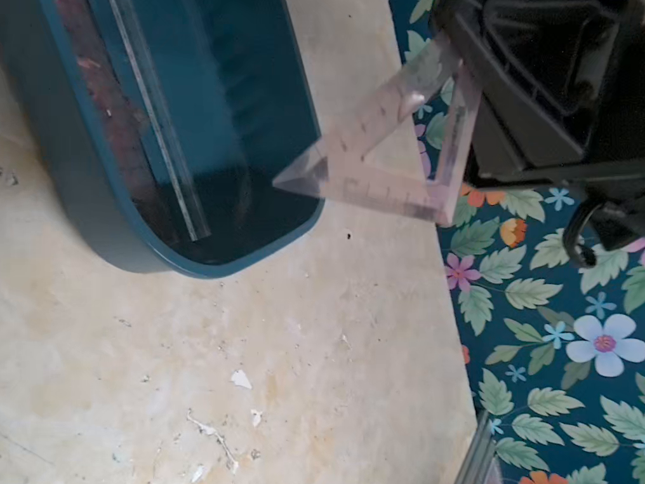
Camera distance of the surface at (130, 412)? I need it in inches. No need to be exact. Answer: Depth: 8 in.
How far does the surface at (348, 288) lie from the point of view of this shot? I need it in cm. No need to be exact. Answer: It's 43 cm away.
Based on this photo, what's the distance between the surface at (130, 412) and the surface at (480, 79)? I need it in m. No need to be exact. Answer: Somewhere around 0.21 m.
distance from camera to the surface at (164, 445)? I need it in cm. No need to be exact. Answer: That's 22 cm.
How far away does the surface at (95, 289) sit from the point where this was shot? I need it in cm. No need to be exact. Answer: Its depth is about 21 cm.
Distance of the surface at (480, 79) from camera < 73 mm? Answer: no
